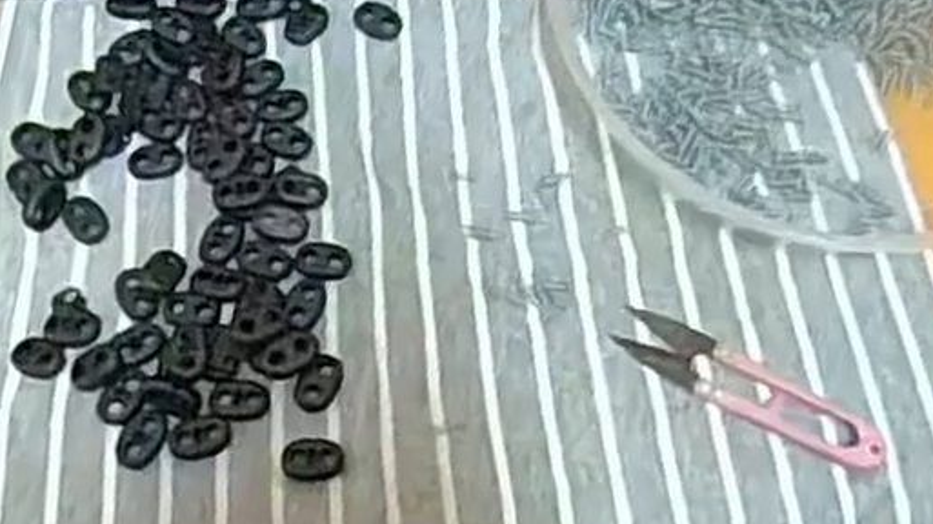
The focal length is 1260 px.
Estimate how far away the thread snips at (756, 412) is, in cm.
46.3
